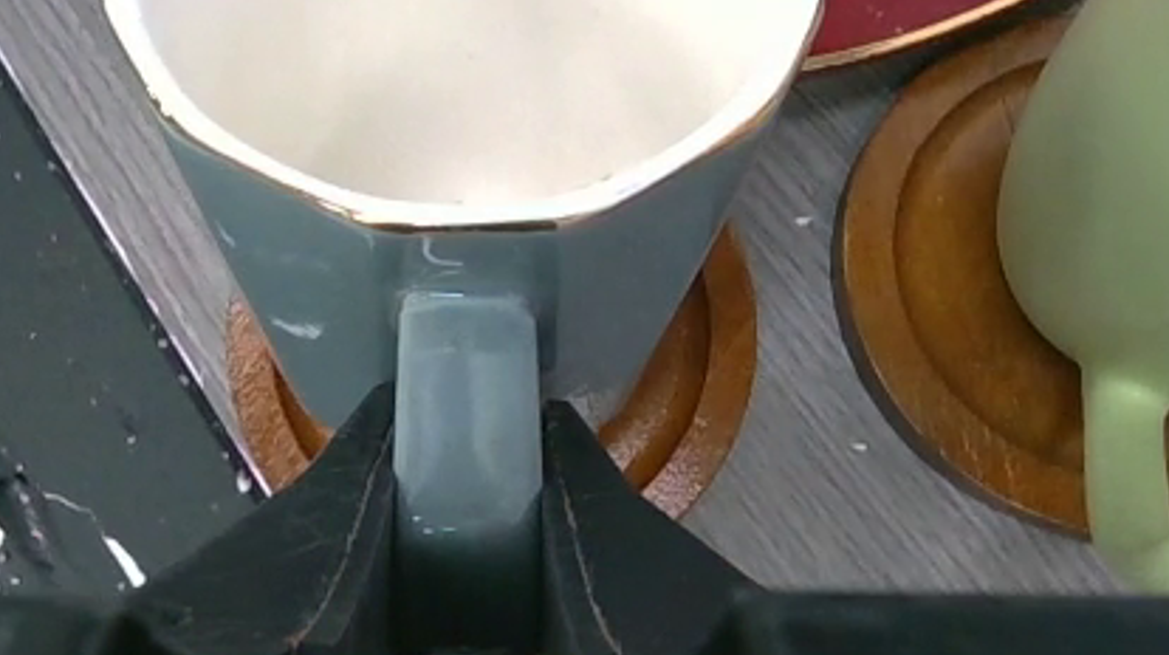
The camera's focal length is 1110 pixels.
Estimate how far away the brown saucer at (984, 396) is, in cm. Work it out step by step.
True size ≈ 8.8 cm
Edge pixels: (949, 61), (965, 482)
Size in the image = √((965 - 949)² + (482 - 61)²) = 421 px
Distance from the camera = focal length · true size / size in the image = 1110 · 8.8 / 421 = 23.2 cm
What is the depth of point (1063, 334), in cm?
19.4
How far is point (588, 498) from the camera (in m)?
0.105
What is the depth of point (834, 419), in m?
0.226
